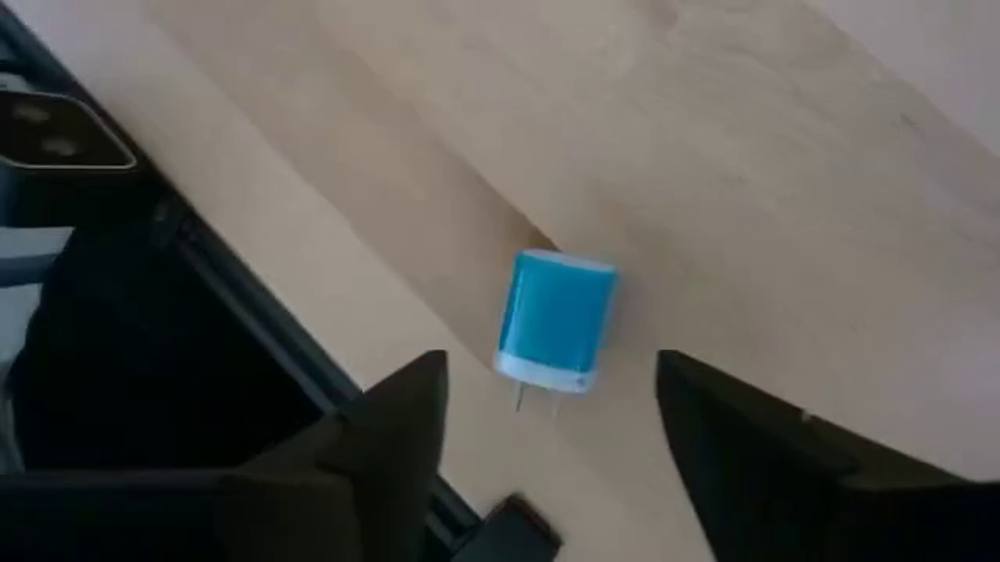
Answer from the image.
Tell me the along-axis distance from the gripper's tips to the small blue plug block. About 2.9 cm
